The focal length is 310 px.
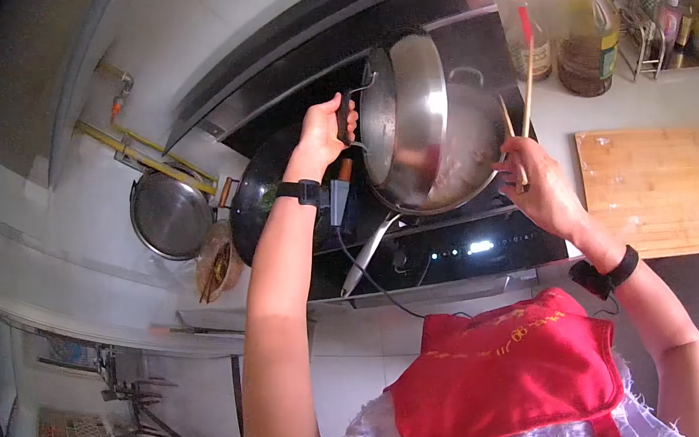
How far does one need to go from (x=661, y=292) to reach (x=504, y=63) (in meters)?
0.604

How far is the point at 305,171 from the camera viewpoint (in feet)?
1.411

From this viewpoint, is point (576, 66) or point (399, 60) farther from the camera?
point (576, 66)

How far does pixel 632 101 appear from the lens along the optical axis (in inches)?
19.16

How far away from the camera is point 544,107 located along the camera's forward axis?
2.078ft

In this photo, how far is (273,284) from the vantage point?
35.4 cm

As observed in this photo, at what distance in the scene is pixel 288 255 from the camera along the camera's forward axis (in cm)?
37.9

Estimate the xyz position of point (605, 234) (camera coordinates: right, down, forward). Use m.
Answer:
(0.307, 0.018, 0.283)

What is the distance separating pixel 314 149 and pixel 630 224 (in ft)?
2.025

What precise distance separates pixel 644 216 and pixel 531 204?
37.8 cm

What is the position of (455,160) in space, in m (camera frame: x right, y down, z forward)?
(0.221, -0.125, 0.624)

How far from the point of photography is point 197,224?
46.30 inches

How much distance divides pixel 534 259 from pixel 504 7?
2.029 ft

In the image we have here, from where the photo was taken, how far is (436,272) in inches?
27.87

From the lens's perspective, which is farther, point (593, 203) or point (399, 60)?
point (593, 203)

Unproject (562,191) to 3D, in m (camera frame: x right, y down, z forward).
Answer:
(0.250, -0.035, 0.306)

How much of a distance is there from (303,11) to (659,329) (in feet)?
2.638

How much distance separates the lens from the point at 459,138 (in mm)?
625

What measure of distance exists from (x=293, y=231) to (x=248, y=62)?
1.643ft

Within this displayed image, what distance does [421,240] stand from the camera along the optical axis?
711 mm
